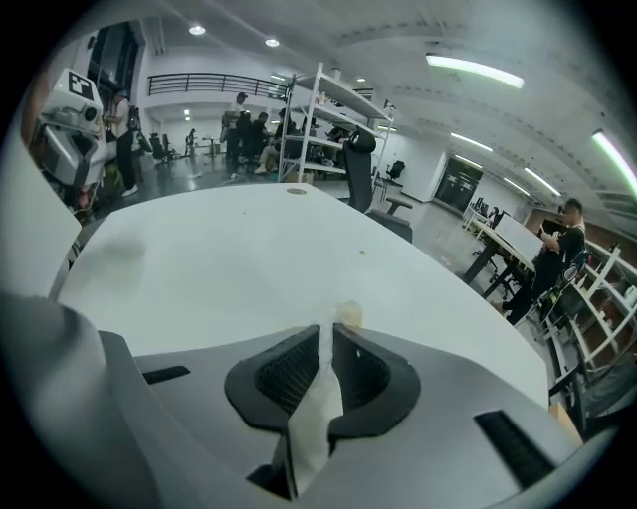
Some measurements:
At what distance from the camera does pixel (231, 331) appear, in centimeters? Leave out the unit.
10.1
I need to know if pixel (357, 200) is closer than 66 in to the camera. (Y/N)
Y
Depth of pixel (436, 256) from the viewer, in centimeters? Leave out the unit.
196.0
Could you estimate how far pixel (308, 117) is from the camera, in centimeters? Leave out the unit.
143.7
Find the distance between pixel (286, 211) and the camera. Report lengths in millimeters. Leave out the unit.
287
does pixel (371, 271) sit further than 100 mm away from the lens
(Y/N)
Y
